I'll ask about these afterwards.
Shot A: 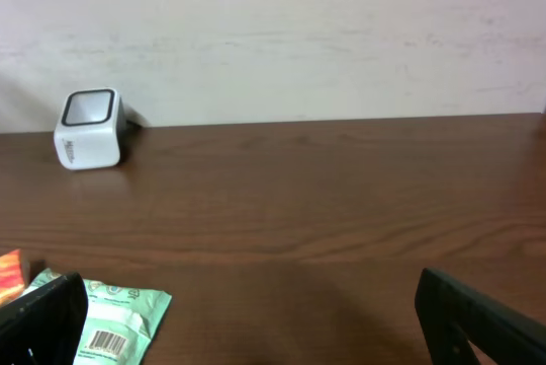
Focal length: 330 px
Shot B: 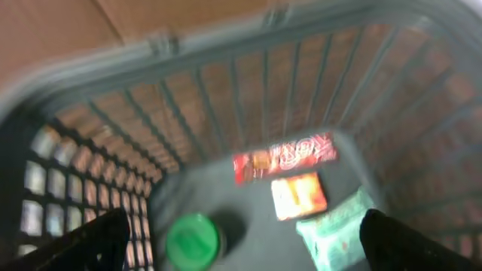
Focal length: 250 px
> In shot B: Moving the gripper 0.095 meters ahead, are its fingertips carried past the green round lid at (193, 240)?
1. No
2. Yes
1
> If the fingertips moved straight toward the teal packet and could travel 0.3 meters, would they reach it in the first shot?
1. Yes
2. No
1
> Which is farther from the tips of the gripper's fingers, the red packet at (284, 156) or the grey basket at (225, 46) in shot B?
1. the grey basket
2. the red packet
2
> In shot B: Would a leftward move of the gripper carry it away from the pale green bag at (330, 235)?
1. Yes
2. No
1
